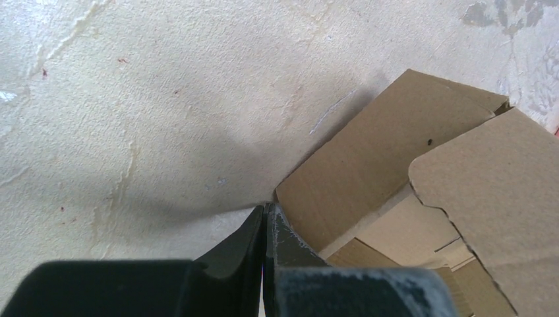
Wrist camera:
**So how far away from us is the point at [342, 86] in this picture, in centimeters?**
15.3

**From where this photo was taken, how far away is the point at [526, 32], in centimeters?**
21.2

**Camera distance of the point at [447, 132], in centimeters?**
10.5

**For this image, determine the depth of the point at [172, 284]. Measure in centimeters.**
3.2

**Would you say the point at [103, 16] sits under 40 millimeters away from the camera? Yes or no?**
No.

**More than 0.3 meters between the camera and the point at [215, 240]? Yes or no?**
No.

